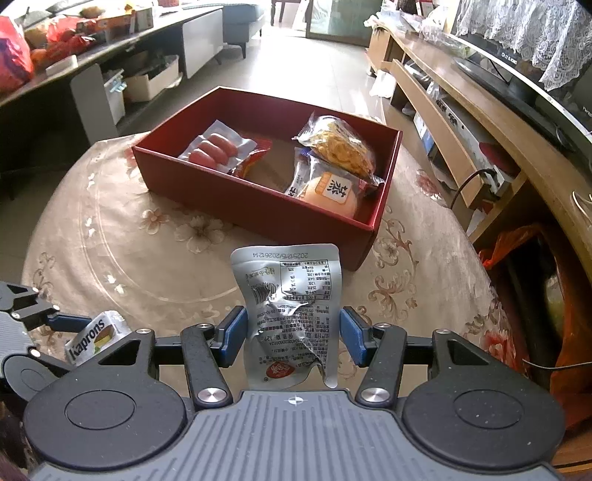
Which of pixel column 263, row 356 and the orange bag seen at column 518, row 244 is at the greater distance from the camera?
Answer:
The orange bag seen at column 518, row 244.
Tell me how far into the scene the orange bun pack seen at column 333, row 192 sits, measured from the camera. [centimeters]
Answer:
26.1 centimetres.
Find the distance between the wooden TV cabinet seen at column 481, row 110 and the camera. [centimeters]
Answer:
33.6 centimetres.
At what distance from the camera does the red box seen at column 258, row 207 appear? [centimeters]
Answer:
25.7 centimetres.
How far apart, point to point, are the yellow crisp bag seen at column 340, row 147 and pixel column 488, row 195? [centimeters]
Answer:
28.0 centimetres.
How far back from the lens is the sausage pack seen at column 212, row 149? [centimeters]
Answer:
29.9 centimetres.
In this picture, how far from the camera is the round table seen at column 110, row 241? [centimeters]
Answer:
27.6 centimetres.
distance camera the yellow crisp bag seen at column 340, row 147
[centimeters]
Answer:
28.3 centimetres.
